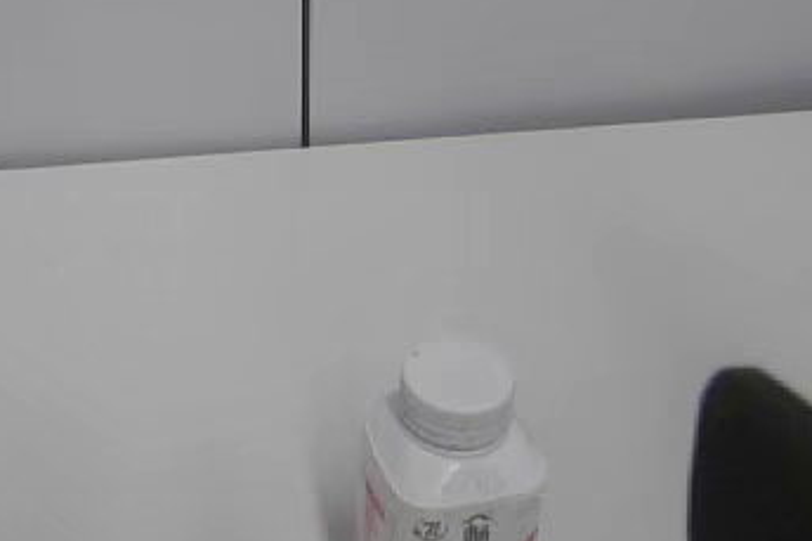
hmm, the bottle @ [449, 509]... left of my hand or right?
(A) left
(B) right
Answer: B
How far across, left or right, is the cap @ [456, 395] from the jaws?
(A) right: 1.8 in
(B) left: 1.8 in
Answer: A
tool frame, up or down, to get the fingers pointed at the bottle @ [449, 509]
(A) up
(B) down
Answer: B
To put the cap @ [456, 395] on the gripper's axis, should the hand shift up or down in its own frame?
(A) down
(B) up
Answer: A
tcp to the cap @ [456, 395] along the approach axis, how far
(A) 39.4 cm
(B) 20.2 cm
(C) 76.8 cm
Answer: B
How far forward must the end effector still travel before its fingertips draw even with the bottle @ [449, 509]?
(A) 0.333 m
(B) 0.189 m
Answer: B
